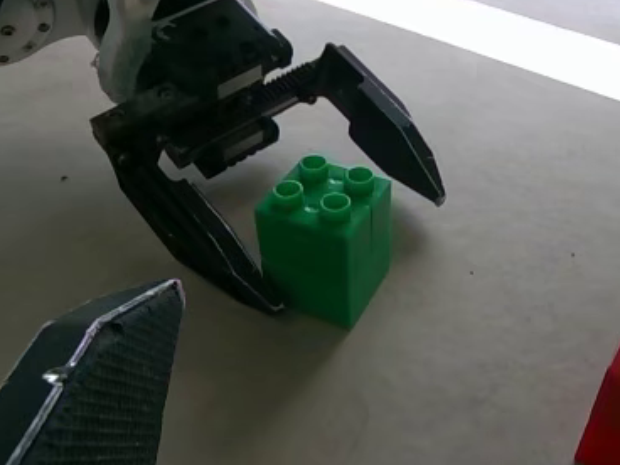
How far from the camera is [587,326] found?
202 millimetres

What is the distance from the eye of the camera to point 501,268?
224 mm

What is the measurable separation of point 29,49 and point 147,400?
0.239m

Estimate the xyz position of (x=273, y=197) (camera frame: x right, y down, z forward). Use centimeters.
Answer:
(-1.0, -1.0, 19.5)

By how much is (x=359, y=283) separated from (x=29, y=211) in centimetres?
14.0

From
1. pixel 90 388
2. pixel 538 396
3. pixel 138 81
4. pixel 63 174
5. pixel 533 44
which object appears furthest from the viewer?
pixel 533 44

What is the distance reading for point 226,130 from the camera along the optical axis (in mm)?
248

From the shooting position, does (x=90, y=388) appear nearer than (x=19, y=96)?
Yes

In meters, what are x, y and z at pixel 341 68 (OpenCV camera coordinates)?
(0.012, -0.063, 0.252)

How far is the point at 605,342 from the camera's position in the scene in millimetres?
196

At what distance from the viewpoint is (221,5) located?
0.234 meters

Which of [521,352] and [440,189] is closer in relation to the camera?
[521,352]

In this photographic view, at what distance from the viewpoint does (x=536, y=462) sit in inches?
6.64

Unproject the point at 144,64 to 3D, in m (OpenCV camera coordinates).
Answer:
(-0.057, -0.058, 0.231)

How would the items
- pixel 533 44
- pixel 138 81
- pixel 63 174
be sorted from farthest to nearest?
pixel 533 44 → pixel 63 174 → pixel 138 81

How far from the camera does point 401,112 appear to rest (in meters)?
0.244

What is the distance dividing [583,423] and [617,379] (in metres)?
0.037

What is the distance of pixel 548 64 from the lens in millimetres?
334

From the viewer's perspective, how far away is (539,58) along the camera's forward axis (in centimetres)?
34.0

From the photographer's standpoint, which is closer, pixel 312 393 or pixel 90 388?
pixel 90 388

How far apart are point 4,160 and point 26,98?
53 mm

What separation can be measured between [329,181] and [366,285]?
0.115 ft

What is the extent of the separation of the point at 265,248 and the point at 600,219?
0.126 metres
